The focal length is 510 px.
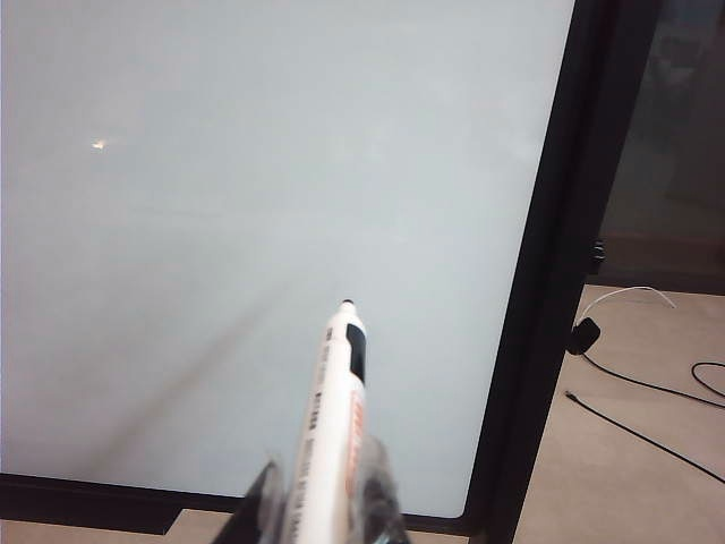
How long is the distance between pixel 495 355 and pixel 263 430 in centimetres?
16.7

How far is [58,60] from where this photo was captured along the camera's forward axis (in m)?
0.276

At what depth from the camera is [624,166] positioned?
7.266 ft

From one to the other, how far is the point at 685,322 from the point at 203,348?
2.382 meters

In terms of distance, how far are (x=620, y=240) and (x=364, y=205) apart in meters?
2.364

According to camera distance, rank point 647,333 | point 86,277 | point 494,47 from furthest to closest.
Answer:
point 647,333 > point 86,277 > point 494,47

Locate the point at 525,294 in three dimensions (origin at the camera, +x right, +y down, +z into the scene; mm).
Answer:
(93, 14, 307)

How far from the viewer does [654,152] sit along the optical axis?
2.195 meters

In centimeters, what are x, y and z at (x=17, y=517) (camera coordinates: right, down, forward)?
(-26.8, 18.9, 39.1)

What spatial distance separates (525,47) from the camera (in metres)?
0.261

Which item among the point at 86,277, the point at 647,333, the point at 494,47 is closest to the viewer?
the point at 494,47

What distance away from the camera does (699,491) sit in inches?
51.96

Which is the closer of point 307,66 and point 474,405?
point 307,66

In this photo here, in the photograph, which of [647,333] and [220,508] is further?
[647,333]

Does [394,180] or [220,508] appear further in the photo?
[220,508]

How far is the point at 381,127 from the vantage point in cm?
28.0

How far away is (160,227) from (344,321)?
0.637ft

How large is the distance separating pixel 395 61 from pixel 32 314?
10.86 inches

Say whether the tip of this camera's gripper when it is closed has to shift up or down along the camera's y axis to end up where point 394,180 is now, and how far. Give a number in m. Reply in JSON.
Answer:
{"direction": "up", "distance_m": 0.088}

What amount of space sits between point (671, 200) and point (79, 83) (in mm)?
2509

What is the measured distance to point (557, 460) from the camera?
54.25 inches

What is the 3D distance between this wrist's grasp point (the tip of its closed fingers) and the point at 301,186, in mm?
218

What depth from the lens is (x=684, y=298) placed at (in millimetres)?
2435

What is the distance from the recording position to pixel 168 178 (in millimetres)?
296

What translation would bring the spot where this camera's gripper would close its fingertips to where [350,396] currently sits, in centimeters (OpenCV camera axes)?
(0.5, -0.7, 2.6)

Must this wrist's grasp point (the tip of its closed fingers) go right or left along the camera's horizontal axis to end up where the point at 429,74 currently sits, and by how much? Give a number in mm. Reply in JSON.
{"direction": "right", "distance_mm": 41}

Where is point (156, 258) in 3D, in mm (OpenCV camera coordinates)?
(-129, -7, 315)
